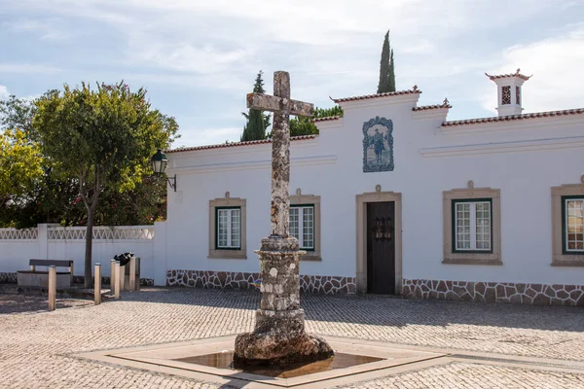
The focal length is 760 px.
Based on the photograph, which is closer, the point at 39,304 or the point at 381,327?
the point at 381,327

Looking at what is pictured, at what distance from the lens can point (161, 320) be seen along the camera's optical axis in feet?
40.5

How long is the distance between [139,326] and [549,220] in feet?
26.3

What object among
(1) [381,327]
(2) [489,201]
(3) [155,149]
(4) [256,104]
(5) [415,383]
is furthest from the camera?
(3) [155,149]

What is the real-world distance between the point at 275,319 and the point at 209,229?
11.2m

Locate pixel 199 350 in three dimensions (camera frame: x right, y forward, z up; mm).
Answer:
(-1112, 9148, -1869)

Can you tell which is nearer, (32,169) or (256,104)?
(256,104)

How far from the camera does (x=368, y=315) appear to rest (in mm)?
13102

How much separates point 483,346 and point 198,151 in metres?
11.5

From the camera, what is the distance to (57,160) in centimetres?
1792

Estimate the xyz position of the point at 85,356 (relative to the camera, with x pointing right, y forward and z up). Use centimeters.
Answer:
(-237, 877, -186)

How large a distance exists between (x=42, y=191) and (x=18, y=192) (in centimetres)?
83

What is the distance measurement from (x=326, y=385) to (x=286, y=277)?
6.06ft

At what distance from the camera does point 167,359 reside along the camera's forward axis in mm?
8500

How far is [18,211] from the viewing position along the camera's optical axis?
73.8ft

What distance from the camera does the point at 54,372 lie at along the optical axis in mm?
7773

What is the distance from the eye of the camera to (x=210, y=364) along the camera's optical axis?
822 cm

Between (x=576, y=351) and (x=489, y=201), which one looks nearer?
(x=576, y=351)

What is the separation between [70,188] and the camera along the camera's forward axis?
72.3 ft

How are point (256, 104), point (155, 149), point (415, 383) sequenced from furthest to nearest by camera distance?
point (155, 149)
point (256, 104)
point (415, 383)

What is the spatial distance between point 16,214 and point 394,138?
12029 millimetres

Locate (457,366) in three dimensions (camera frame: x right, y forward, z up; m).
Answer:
(1.77, 8.16, -1.83)

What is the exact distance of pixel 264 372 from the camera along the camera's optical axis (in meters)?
7.80
